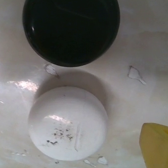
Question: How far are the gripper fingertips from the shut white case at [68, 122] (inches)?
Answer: The distance from the fingertips to the shut white case at [68, 122] is 0.8 inches.

